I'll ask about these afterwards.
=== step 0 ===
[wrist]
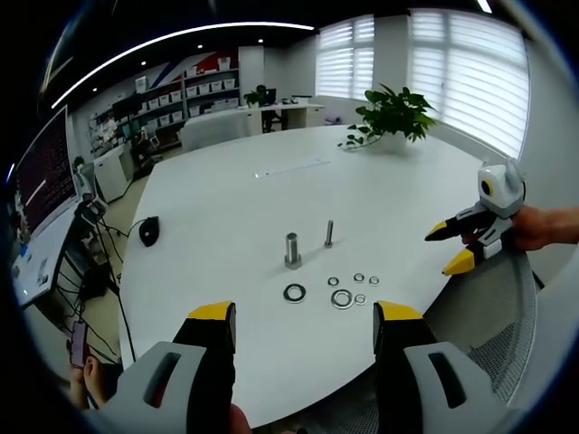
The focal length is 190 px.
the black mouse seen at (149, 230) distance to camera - 36.4 centimeters.
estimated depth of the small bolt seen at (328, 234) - 36.4 centimeters.
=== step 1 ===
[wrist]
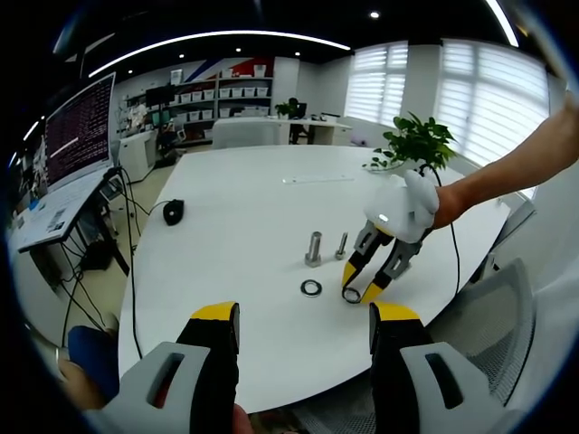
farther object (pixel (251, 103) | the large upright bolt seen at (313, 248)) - Pixel (251, 103).
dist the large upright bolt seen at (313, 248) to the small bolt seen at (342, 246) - 7.0 centimeters.
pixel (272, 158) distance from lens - 90.1 centimeters.
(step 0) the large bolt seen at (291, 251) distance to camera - 31.2 centimeters.
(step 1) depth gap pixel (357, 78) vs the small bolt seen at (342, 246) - 277.3 centimeters.
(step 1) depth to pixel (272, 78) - 381.2 centimeters.
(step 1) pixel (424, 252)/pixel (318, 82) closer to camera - Pixel (424, 252).
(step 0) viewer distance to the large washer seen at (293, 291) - 29.7 centimeters.
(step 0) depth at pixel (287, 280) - 31.5 centimeters.
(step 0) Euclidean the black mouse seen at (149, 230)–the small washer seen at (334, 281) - 43.8 centimeters.
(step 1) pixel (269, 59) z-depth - 351.4 centimeters.
